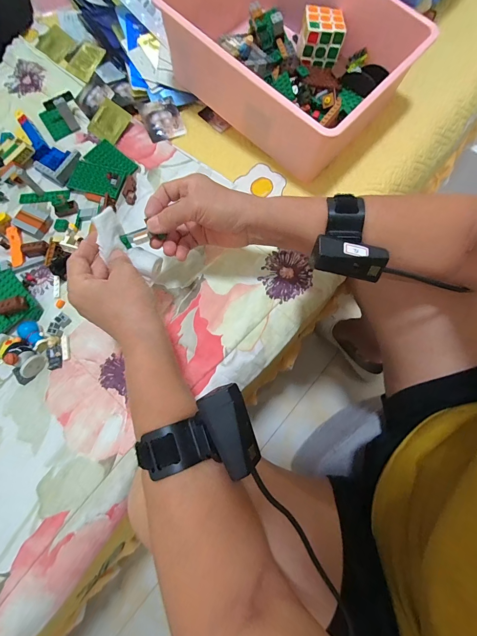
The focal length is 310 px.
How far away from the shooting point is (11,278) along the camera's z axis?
426 millimetres

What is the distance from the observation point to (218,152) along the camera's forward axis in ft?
1.58

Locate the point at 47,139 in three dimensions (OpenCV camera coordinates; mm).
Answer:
(-316, -294, 518)

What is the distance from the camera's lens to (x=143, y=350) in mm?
264

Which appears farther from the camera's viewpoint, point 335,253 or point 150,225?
point 150,225

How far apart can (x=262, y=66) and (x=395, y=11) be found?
0.18m

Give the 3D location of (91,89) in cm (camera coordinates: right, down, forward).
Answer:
(-24.2, -37.7, 51.6)

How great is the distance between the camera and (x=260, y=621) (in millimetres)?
213

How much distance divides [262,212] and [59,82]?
49.4 cm

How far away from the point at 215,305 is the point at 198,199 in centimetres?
14.5

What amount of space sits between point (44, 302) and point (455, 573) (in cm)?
50.4

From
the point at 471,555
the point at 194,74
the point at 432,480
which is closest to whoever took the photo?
the point at 471,555

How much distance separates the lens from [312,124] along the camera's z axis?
1.199 feet

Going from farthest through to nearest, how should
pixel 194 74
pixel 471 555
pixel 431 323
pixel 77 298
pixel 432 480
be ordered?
pixel 194 74 → pixel 431 323 → pixel 432 480 → pixel 77 298 → pixel 471 555

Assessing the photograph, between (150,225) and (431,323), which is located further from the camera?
(431,323)

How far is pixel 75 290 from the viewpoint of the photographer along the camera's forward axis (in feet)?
0.93

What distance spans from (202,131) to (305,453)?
624mm

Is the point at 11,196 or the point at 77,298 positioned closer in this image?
the point at 77,298

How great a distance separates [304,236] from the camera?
1.057ft

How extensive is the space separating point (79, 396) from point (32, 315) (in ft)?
0.43

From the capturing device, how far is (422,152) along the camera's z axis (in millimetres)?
493

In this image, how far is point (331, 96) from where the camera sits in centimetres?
44.7

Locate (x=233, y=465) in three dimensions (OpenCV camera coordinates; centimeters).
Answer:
(-0.4, 11.7, 24.9)
